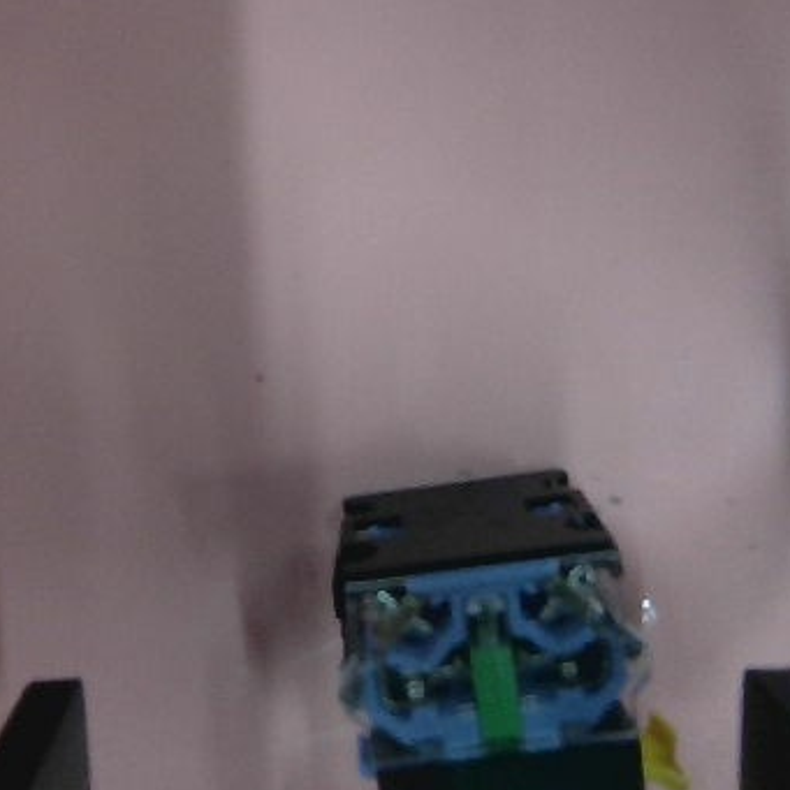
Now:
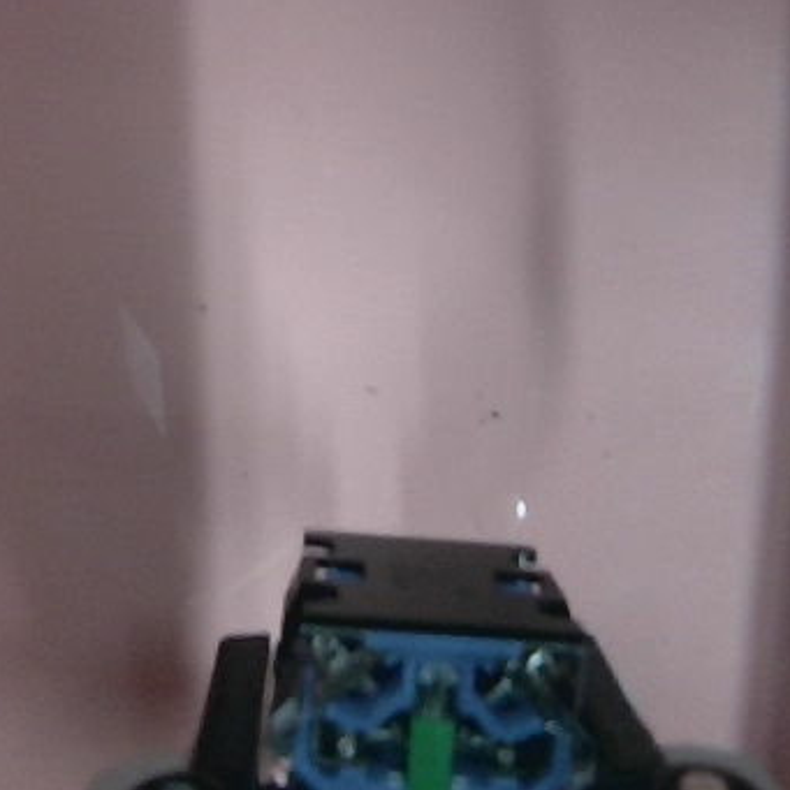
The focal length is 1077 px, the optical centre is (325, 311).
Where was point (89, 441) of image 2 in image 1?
[125, 537]
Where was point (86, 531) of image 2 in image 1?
[123, 646]
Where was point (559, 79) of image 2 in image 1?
[687, 95]
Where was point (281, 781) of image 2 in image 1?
moved
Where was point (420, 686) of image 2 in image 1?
moved
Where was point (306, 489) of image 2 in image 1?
hidden
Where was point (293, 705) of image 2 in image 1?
moved
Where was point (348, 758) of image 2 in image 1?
moved
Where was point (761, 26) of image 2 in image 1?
out of view
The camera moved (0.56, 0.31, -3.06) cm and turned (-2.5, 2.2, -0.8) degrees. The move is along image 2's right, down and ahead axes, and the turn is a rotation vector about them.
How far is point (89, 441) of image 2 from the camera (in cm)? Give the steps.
In image 1: (125, 537)
Lens distortion: small
With the camera's turn undone = (125, 537) rotated by (2.5, -2.2, 0.8) degrees = (81, 487)
Disparity in y = 487 - 441 = 46 px
Pixels from centre = 487 - 311 = 176 px
Depth = (focal length * move down - pixels from centre * move ahead) / disparity = (1077 * 0.31 - 176 * (-3.06)) / 46 = (333.87 - (-538.56)) / 46 = 872.43 / 46 = 19.0 cm
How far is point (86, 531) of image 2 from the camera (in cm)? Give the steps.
In image 1: (123, 646)
Lens distortion: small
With the camera's turn undone = (123, 646) rotated by (2.5, -2.2, 0.8) degrees = (78, 594)
Disparity in y = 594 - 531 = 63 px
Pixels from centre = 594 - 311 = 283 px
Depth = (focal length * move down - pixels from centre * move ahead) / disparity = (1077 * 0.31 - 283 * (-3.06)) / 63 = (333.87 - (-865.98)) / 63 = 1199.85 / 63 = 19.0 cm
